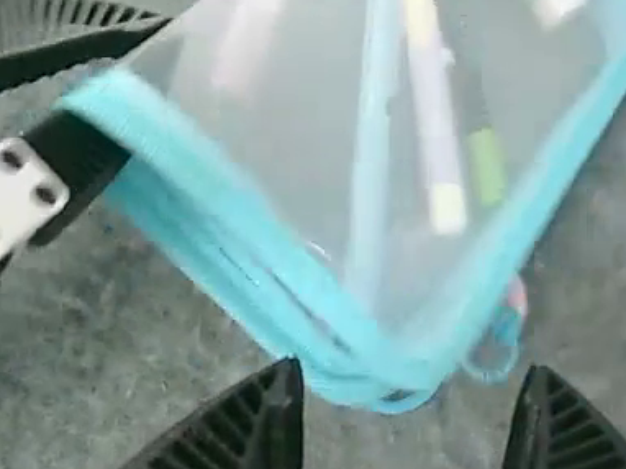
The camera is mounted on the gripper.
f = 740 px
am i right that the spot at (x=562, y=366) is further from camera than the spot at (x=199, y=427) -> yes
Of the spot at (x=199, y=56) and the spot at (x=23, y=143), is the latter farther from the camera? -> no
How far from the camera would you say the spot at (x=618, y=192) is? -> 303 mm
